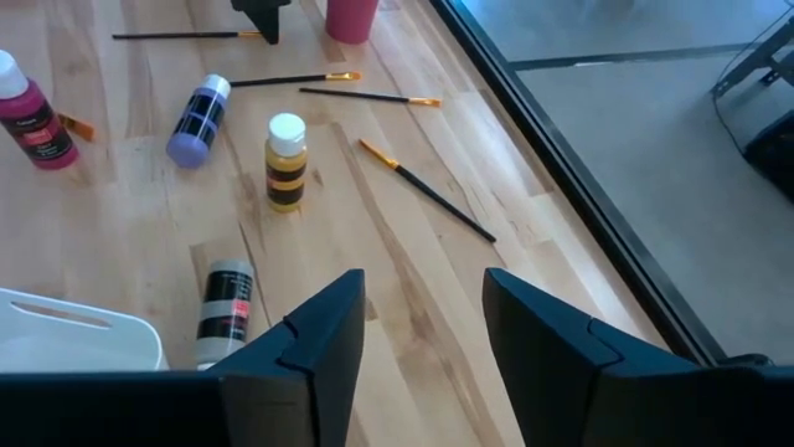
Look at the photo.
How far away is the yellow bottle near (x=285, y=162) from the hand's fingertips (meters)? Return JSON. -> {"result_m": 0.241}
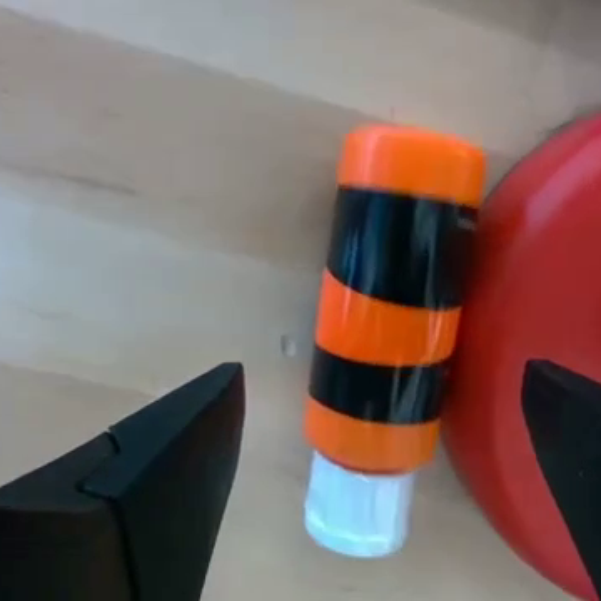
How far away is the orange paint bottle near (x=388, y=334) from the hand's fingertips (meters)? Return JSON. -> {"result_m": 0.015}
